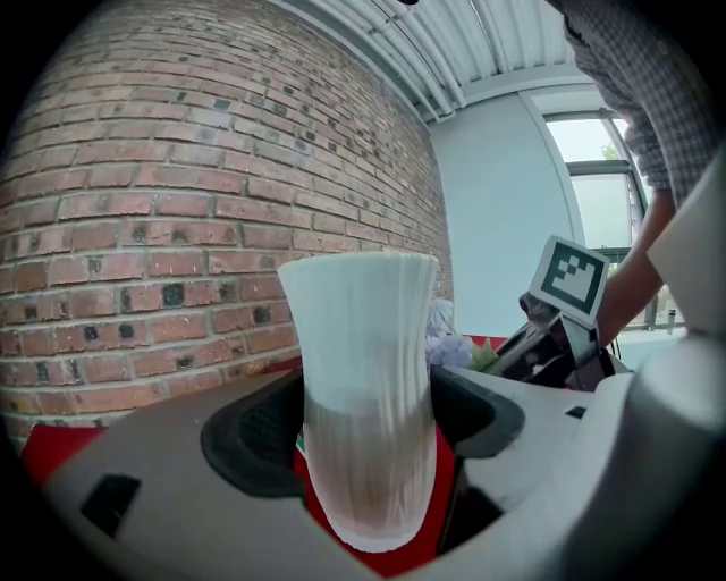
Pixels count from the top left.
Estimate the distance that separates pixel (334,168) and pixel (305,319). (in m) They're about 0.591 m apart.
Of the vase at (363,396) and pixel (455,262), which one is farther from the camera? It would be pixel (455,262).
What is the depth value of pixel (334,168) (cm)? Somewhere near 48.8 cm.
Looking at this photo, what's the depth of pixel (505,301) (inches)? Around 47.4 in.
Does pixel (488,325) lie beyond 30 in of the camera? yep
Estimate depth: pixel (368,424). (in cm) It's 5.9 cm away.
